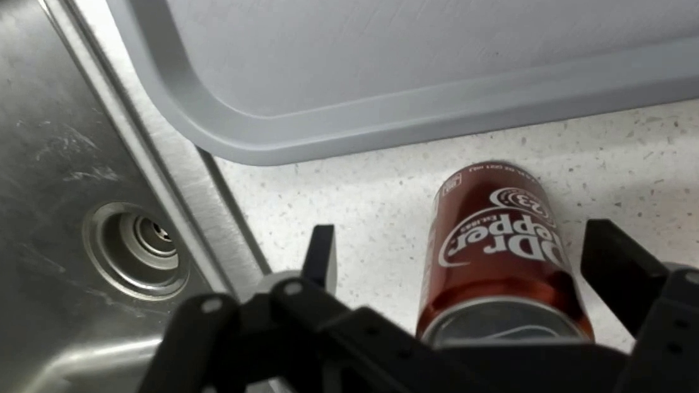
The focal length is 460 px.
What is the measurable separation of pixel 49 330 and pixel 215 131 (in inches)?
17.60

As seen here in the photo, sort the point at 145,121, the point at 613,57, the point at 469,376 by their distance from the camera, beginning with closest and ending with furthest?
1. the point at 469,376
2. the point at 613,57
3. the point at 145,121

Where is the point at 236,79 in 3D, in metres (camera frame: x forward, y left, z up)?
(0.230, 0.056, 0.058)

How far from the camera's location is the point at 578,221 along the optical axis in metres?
0.226

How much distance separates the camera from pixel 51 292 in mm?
531

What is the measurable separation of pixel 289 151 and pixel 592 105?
0.136m

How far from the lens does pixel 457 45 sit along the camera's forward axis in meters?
0.199

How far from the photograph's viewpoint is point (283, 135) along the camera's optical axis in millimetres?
228

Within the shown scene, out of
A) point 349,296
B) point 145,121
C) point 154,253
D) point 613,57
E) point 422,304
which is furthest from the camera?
point 154,253

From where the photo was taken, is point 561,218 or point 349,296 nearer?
point 561,218

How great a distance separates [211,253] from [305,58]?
0.137 m

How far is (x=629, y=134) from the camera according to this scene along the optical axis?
20.2cm

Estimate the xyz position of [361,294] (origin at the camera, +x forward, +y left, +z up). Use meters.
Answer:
(0.277, -0.007, -0.059)

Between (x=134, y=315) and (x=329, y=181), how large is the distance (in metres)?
0.386

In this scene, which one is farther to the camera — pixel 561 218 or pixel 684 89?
pixel 561 218

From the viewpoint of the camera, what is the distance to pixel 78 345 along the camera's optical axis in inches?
21.50

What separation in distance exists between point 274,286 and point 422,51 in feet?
0.440

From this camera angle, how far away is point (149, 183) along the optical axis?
27.7 centimetres

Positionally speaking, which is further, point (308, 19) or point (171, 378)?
point (308, 19)

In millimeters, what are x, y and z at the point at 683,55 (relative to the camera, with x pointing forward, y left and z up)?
(176, -133, 56)

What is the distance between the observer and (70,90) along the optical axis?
0.410 meters

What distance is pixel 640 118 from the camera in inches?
7.79

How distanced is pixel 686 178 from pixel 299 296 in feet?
0.639
